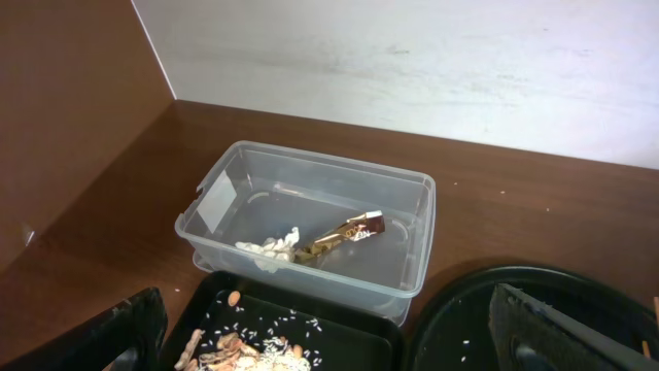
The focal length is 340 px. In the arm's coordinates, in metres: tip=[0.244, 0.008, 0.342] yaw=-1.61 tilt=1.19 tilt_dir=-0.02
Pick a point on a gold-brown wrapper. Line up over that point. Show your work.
Gold-brown wrapper: at (362, 226)
Spot straight below the gripper: below the picture
Offset right in the picture: about 0.038 m
Offset up in the picture: about 0.254 m
Picture right, in the arm's axes = (cos(yaw), sin(yaw)) = (cos(-1.61), sin(-1.61)) = (-0.039, -0.999)
Picture up, in the arm's axes = (-sin(yaw), cos(yaw)) = (0.999, -0.039)
Move = offset right * picture right + offset up * picture up = 0.038 * (-0.039, -0.999) + 0.254 * (0.999, -0.039) = (0.252, -0.048) m
New position = tip + move = (0.244, 0.008) + (0.252, -0.048) = (0.496, -0.040) m
Length of the move = sqrt(0.252^2 + (-0.048)^2) = 0.257 m
Already lined up (within 0.02 m)? 0.257 >= 0.02, so no
